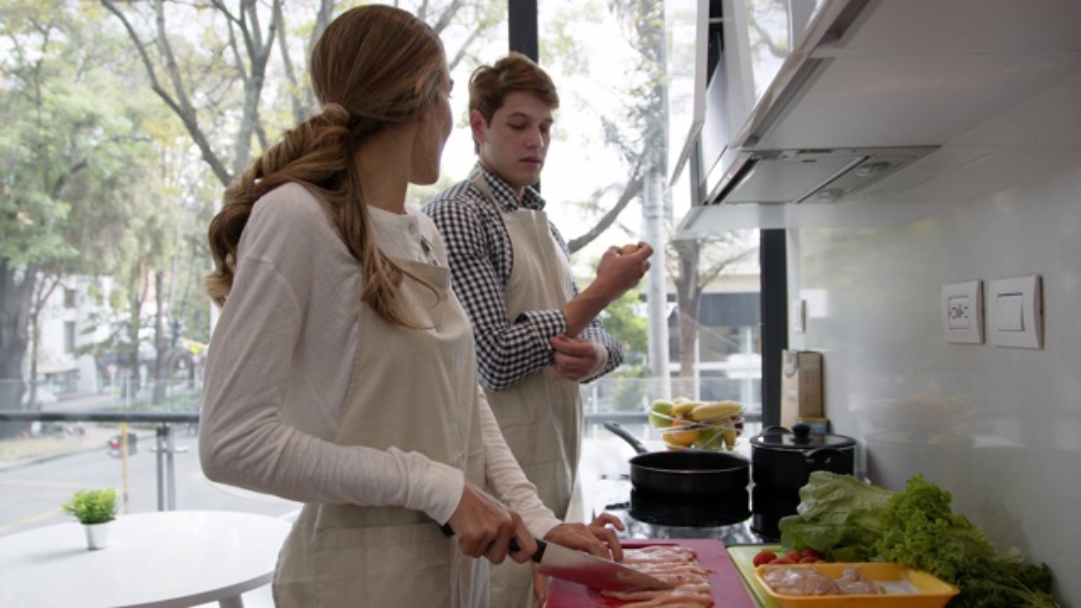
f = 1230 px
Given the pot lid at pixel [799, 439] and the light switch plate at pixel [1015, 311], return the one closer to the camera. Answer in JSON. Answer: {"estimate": "light switch plate"}
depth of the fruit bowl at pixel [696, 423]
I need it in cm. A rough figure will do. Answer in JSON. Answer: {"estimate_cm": 300}
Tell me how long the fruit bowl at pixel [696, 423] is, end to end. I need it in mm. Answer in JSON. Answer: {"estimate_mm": 229}
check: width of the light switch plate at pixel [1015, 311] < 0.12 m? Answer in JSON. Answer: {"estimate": true}
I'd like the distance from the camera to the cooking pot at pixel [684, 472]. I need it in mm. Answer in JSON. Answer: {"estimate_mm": 2374}
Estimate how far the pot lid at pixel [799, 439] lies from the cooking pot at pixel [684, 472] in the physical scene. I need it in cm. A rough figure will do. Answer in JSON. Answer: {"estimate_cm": 24}
